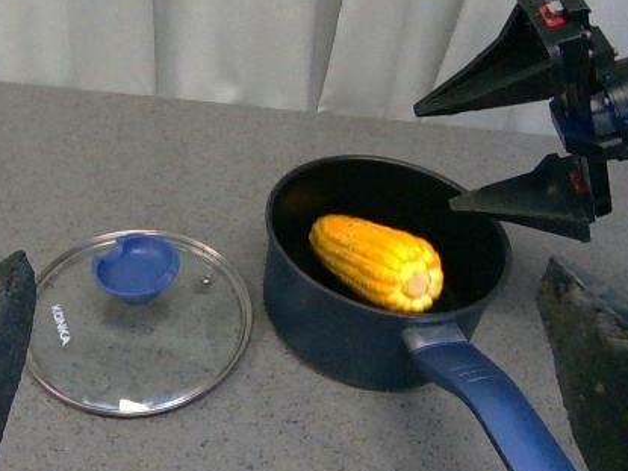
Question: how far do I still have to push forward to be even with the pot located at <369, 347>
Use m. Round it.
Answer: 0.19

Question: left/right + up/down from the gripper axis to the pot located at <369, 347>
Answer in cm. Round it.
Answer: right: 8, down: 22

